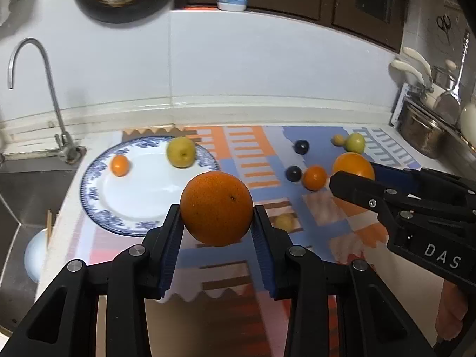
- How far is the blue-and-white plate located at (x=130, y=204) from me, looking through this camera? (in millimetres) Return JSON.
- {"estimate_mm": 280}
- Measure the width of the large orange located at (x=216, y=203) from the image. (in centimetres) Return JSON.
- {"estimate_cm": 3.7}
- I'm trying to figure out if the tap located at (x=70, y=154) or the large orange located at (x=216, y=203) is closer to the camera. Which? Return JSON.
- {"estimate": "large orange"}
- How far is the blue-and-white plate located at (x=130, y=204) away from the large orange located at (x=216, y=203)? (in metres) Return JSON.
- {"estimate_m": 0.224}
